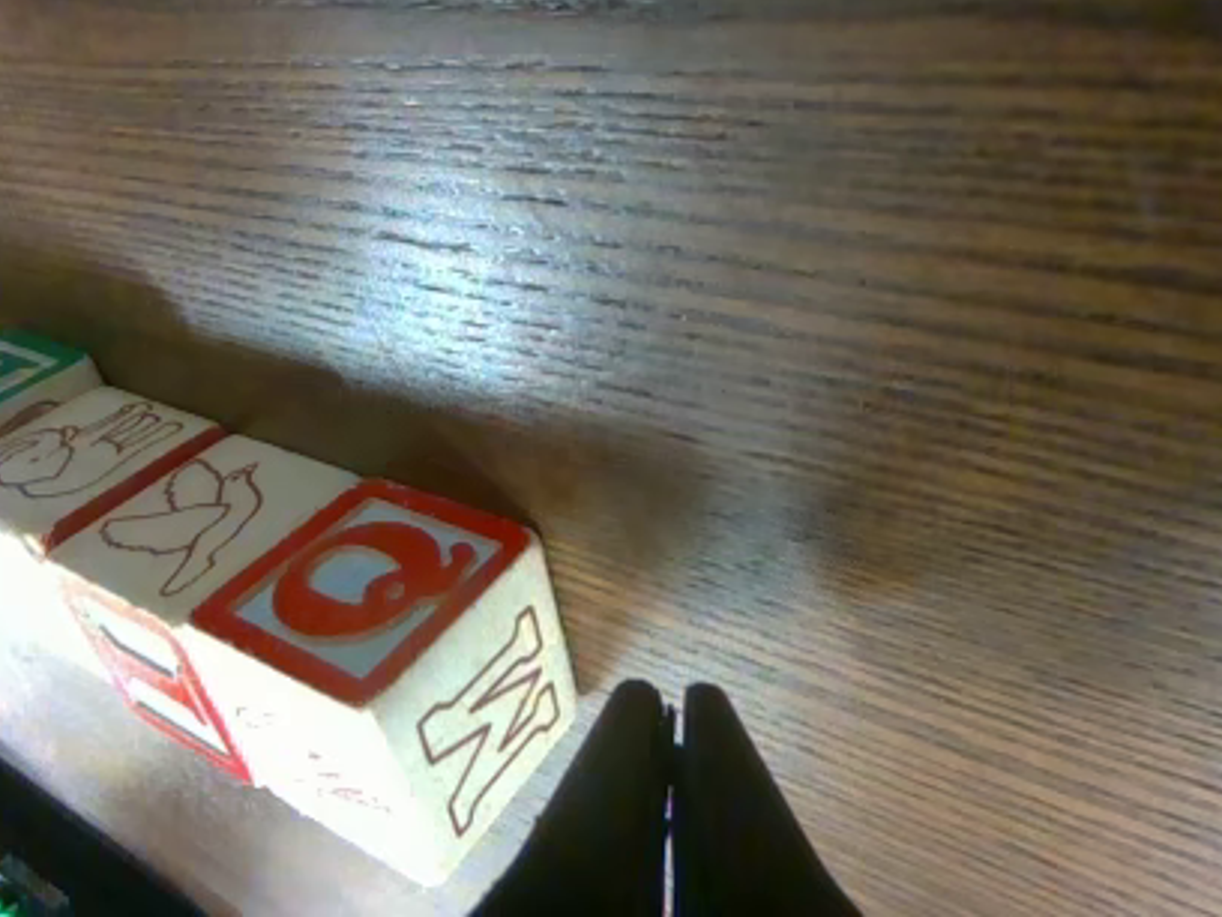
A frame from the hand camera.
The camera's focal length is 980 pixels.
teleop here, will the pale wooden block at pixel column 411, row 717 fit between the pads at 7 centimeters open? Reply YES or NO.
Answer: YES
